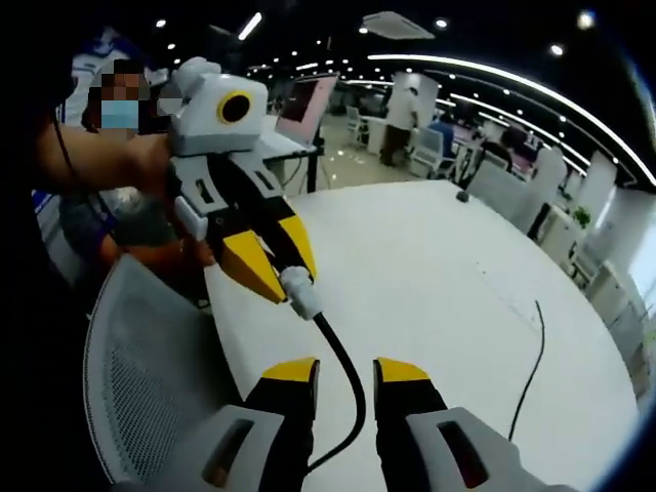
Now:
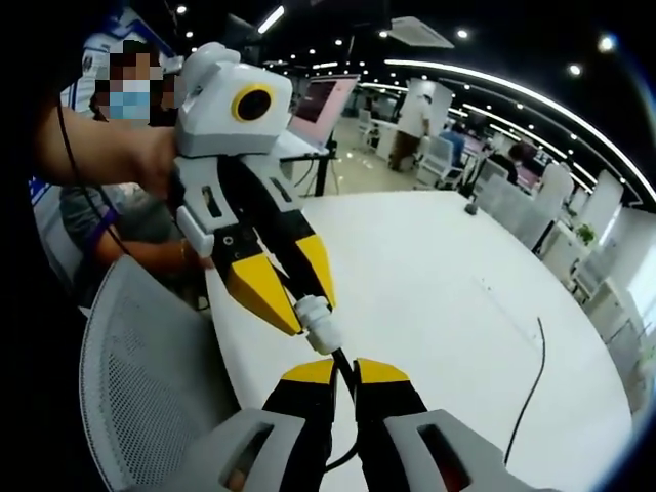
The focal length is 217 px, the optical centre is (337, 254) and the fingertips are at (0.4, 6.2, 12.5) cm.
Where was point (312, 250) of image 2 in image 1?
[293, 229]
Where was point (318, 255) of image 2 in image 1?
[299, 233]
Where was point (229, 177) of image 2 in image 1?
[218, 172]
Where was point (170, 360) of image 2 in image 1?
[172, 353]
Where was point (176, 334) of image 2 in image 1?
[177, 329]
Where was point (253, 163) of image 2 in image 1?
[239, 159]
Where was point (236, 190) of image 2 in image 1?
[225, 182]
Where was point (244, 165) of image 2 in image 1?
[231, 161]
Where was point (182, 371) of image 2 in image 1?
[184, 363]
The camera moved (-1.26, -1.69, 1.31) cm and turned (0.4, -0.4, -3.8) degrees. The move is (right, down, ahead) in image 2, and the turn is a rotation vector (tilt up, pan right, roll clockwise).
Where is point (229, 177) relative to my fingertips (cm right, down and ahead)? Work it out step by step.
Same point in image 1: (218, 172)
Lens distortion: too large to triangulate
Depth by eye ~ 13.5 cm
Right of the camera ~ -7.8 cm
Down from the camera ~ -5.5 cm
From the fingertips = (right, down, depth) - fingertips = (-7.8, -5.5, 13.5) - (0.4, 6.2, 12.5) = (-8.2, -11.7, 1.0) cm
If I closed now, would that point be between the fingertips? no
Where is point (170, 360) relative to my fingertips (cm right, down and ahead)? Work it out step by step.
Same point in image 1: (172, 353)
Lens distortion: too large to triangulate
Depth by eye ~ 18.5 cm
Right of the camera ~ -20.8 cm
Down from the camera ~ 13.1 cm
From the fingertips = (right, down, depth) - fingertips = (-20.8, 13.1, 18.5) - (0.4, 6.2, 12.5) = (-21.2, 6.9, 6.0) cm
If I closed now, would that point be between the fingertips? no
